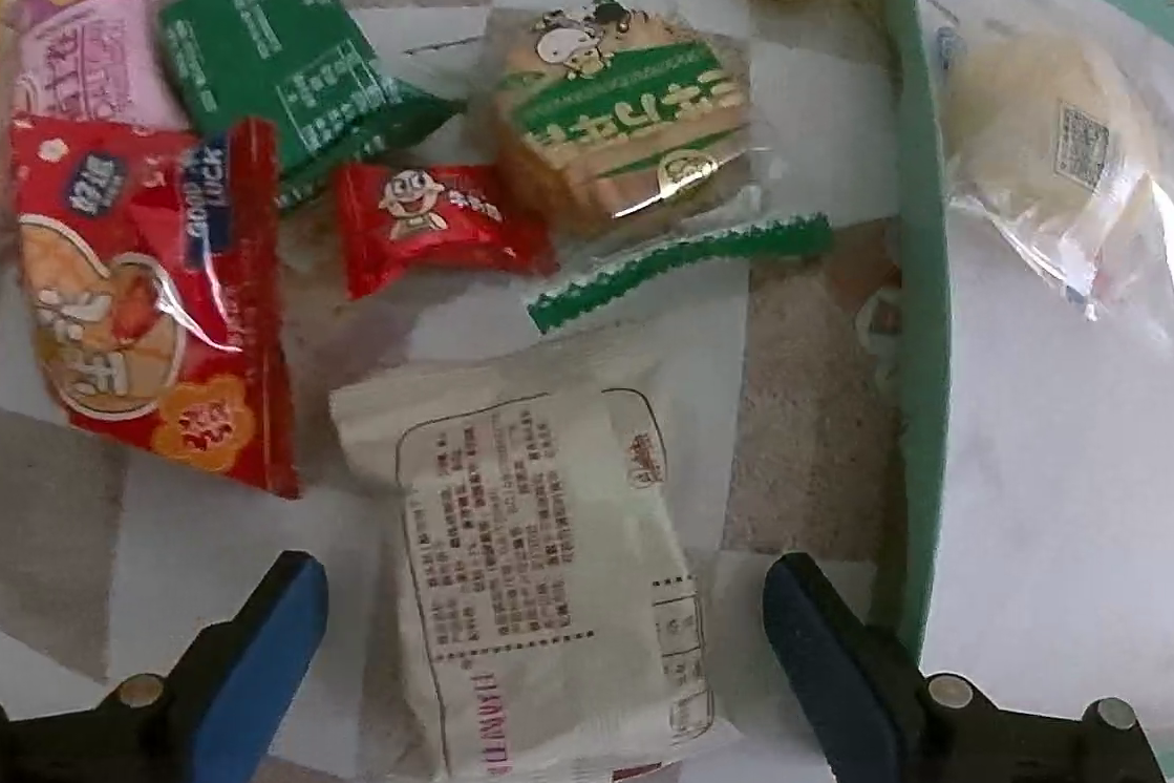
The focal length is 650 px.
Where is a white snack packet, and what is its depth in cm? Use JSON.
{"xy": [550, 619], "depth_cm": 10.1}
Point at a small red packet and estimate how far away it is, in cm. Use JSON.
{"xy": [142, 230], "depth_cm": 9.5}
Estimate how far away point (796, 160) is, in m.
0.13
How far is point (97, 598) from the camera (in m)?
0.12
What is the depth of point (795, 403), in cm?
12.4
